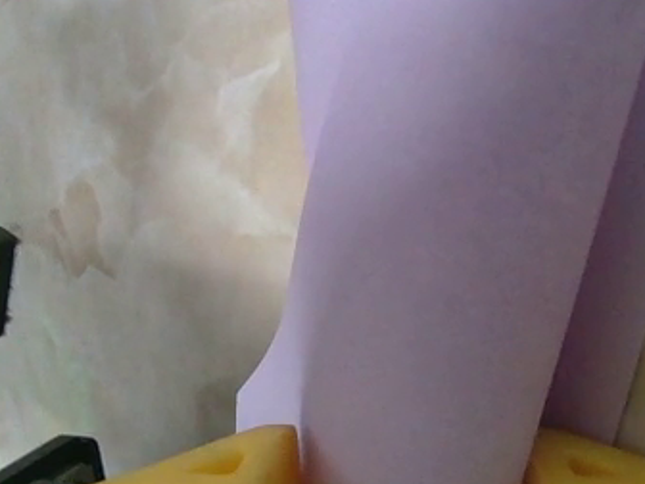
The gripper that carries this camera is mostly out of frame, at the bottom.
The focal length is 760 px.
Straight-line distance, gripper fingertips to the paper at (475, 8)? 5.7 centimetres.
